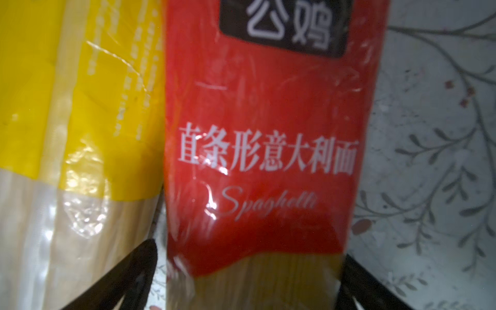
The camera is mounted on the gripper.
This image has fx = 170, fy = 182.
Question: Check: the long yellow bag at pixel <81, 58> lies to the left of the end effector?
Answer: yes

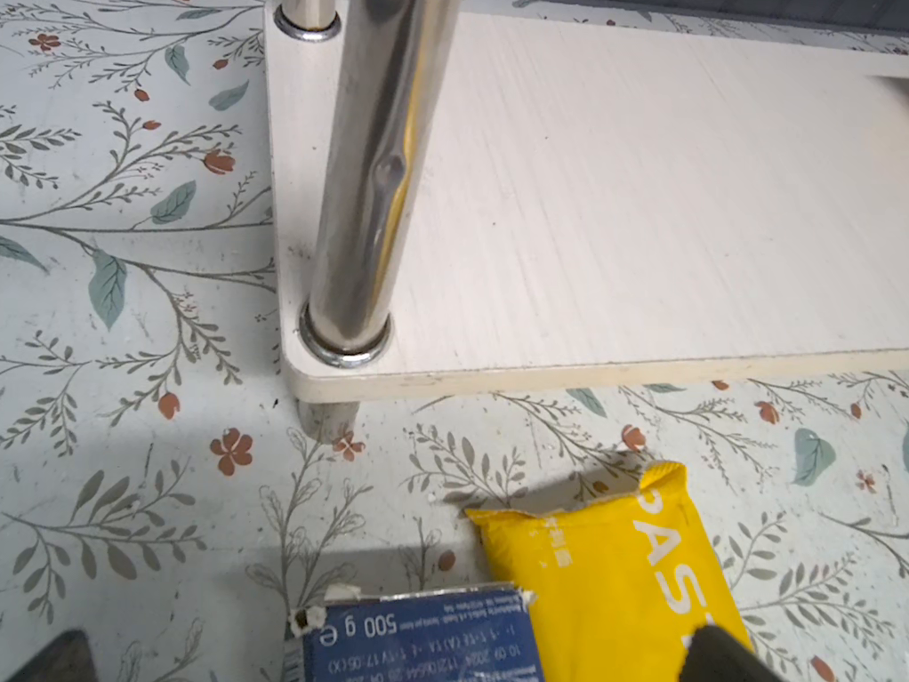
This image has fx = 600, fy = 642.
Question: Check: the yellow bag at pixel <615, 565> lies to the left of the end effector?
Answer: no

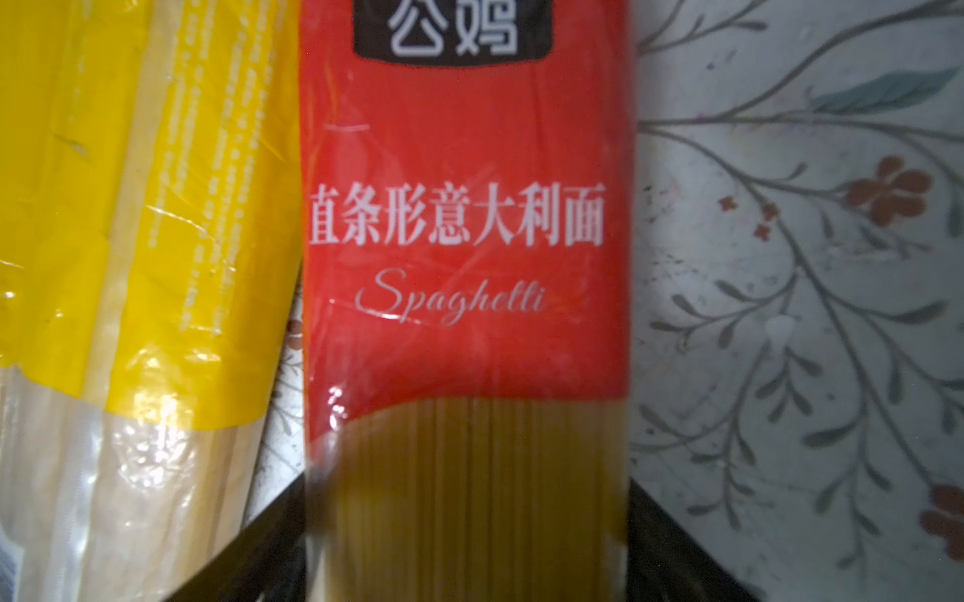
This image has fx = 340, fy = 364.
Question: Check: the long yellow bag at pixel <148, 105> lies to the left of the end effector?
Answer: yes

